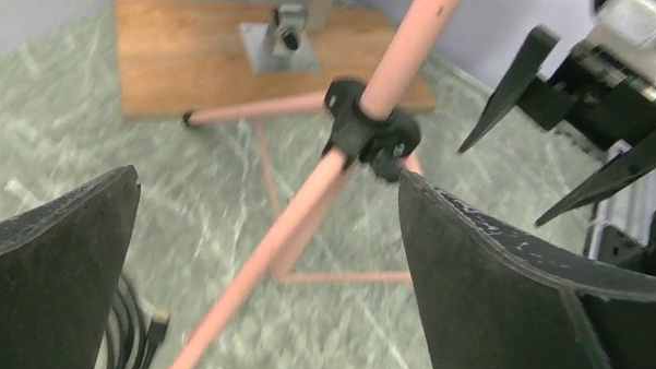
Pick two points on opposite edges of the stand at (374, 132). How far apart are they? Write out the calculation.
Physical size ≈ 5.8 cm
Edges: (325, 104), (410, 153)
Size in the image = sqrt((410 - 325)^2 + (153 - 104)^2) = 98 px
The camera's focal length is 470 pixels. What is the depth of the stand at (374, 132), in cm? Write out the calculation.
Depth = focal length * physical size / size in the image = 470 * 5.8 / 98 = 27.8 cm
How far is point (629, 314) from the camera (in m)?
0.05
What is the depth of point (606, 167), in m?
0.36
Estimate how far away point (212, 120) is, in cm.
51.4
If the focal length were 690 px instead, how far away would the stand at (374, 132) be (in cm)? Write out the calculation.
Depth = focal length * physical size / size in the image = 690 * 5.8 / 98 = 40.8 cm
